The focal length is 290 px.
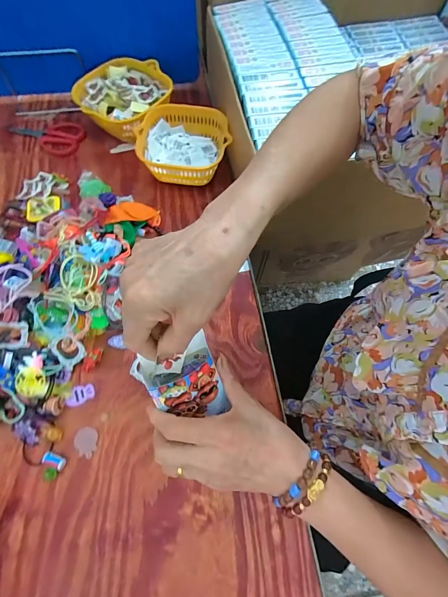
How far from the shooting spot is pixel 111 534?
30.7 cm

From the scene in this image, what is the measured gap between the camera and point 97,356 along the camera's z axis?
1.211 feet

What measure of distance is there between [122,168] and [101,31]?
1.325ft

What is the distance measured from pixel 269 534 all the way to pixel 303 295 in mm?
864

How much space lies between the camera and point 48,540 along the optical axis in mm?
306

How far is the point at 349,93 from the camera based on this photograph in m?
0.260

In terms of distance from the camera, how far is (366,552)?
0.767ft

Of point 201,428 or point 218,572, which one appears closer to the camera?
point 201,428

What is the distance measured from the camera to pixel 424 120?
223mm

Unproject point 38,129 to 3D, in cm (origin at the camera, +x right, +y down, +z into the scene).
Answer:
(-34.3, -31.3, 53.7)

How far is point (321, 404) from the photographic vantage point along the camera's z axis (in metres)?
0.380

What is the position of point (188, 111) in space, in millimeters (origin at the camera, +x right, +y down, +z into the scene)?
(-58, -309, 482)

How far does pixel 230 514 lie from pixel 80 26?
0.969 m

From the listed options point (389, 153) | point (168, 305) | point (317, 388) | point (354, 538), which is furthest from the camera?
point (317, 388)

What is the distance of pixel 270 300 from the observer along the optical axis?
3.564 ft

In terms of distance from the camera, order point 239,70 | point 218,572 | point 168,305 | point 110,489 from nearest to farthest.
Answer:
point 168,305 < point 218,572 < point 110,489 < point 239,70

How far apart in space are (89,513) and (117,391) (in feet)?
0.418

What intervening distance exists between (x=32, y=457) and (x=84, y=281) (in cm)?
21.4

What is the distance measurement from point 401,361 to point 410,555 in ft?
0.494

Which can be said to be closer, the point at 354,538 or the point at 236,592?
the point at 354,538

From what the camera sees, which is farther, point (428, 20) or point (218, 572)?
point (428, 20)

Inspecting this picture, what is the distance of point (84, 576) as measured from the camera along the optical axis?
29.4 cm

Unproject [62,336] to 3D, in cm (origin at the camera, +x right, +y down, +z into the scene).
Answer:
(-20.6, 4.9, 37.1)
